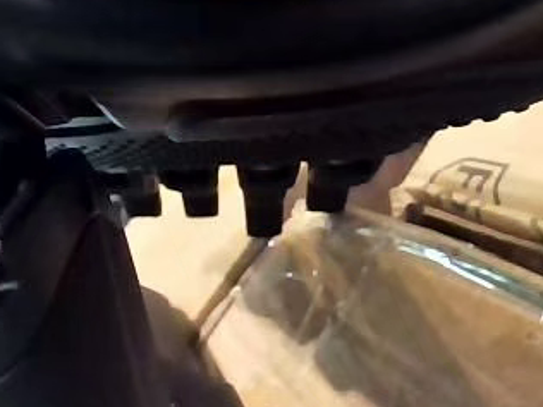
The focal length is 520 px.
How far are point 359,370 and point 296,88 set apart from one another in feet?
0.245

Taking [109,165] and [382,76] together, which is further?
[109,165]

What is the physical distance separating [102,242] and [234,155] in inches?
1.00

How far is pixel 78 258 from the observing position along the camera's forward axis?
2.42 inches

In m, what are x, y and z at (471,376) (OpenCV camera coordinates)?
(0.037, 0.033, 0.103)

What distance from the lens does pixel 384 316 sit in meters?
0.117

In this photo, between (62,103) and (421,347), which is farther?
(421,347)

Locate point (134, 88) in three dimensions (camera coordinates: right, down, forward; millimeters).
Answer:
(-15, -13, 57)

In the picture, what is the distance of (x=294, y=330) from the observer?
13.1 centimetres

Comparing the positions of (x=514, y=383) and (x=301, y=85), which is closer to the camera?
(x=301, y=85)

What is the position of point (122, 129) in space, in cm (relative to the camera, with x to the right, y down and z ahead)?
(-2.1, -1.0, 7.1)

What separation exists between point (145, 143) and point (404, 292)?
0.068m

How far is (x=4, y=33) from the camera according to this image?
0.050 m

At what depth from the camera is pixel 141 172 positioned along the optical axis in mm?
92

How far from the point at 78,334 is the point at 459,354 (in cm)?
7.6

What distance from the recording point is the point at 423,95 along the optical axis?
0.067 metres

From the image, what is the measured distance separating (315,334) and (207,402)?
0.114ft

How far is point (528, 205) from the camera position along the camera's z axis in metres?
0.124

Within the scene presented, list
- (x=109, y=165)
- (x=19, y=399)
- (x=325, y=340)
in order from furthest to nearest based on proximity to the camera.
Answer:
(x=325, y=340)
(x=109, y=165)
(x=19, y=399)

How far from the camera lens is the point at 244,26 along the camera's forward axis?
5.4cm

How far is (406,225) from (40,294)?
0.094 metres

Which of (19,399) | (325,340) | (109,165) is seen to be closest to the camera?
(19,399)

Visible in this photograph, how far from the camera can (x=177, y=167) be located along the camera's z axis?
0.281 feet
